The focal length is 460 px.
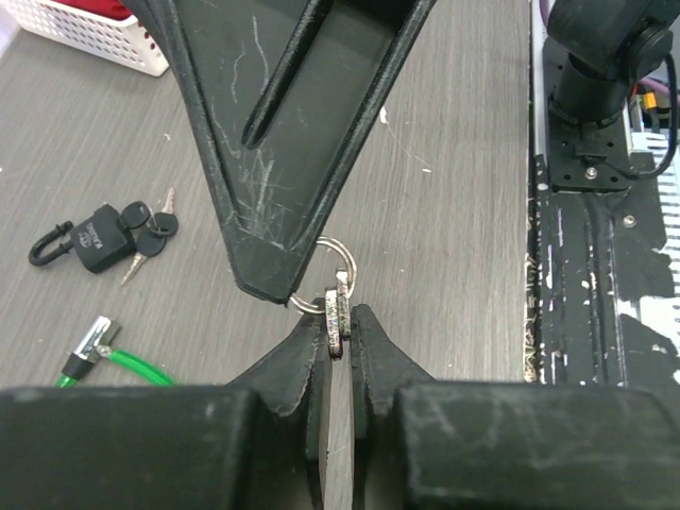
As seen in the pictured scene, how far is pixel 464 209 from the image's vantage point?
1.414 feet

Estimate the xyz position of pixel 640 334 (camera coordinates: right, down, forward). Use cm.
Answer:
(23.6, 6.2, 35.5)

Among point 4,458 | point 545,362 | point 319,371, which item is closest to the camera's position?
point 4,458

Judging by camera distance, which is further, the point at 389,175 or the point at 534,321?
the point at 389,175

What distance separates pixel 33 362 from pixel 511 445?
49.9 centimetres

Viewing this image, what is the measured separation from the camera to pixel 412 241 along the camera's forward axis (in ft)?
1.39

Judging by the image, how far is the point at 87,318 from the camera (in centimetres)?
43.7

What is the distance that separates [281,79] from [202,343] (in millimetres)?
346

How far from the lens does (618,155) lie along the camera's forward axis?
42.3cm

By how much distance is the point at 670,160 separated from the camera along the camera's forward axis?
0.38 meters

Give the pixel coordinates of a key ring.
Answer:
[341, 253]

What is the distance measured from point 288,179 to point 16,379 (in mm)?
445

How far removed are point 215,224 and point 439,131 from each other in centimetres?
24.9

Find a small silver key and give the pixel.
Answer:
(341, 300)

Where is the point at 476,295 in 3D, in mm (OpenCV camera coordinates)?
(117, 35, 392)

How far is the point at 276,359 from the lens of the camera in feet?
0.31

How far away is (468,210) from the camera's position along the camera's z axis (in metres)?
0.43

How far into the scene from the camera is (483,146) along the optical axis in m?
0.46

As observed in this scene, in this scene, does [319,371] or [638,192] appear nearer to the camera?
[319,371]

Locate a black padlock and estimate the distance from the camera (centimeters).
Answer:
(98,238), 44.5 centimeters
